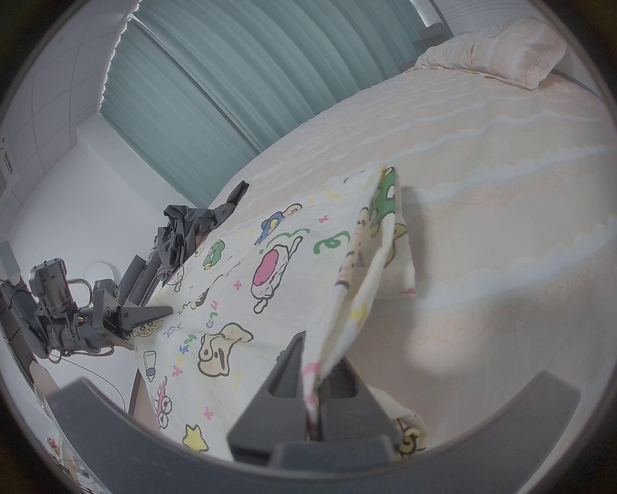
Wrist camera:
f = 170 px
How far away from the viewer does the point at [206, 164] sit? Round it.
66 in.

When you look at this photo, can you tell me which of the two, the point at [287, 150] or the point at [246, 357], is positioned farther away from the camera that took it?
The point at [287, 150].

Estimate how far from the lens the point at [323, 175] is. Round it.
9 in.

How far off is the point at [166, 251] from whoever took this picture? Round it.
19 in.

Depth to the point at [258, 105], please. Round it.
45 in.

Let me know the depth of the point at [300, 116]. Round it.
47 in.

